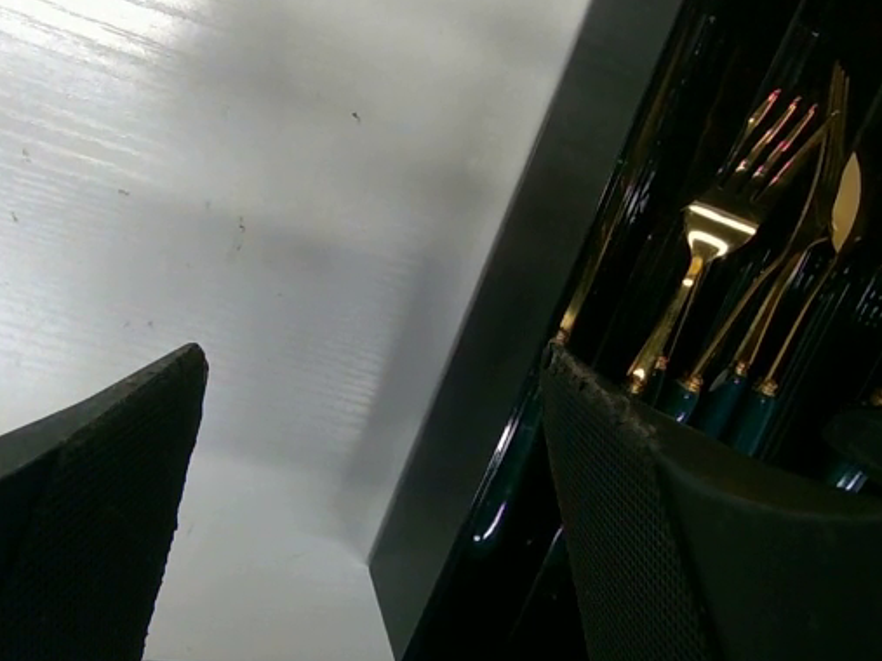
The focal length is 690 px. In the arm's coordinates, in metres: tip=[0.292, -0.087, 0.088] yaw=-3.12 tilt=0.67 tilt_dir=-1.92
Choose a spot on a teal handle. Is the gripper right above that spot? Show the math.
Teal handle: at (719, 407)
Spot straight below the gripper: (313, 270)
Error right in the image ≈ 0.150 m
Error up in the image ≈ -0.059 m
Image right, in the arm's axes = (cos(yaw), sin(yaw)) = (cos(-3.12), sin(-3.12)) = (-1.000, -0.022)
Image up, in the arm's axes = (-sin(yaw), cos(yaw)) = (0.022, -1.000)
Move = error right · image right + error up · image up = 0.150 · (-1.000, -0.022) + (-0.059) · (0.022, -1.000) = (-0.151, 0.056) m
New position = tip + move = (0.292, -0.087) + (-0.151, 0.056) = (0.141, -0.031) m
Length of the move = √((-0.151)² + 0.056²) = 0.161 m
Lined up (within 0.02 m)? 0.161 ≥ 0.02, so no
